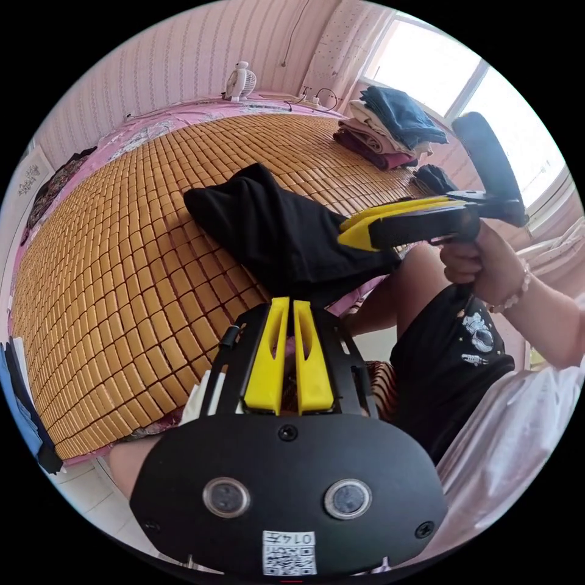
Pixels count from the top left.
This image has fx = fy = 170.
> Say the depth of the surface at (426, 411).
Looks like 15.0 cm.
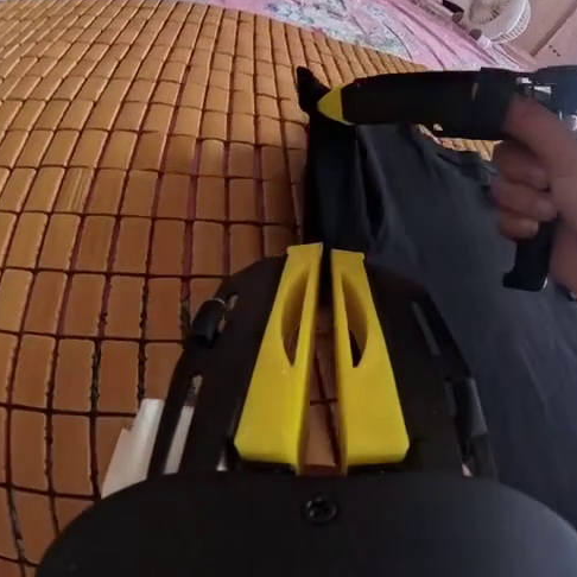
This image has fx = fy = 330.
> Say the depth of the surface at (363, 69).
Looks like 39.8 cm.
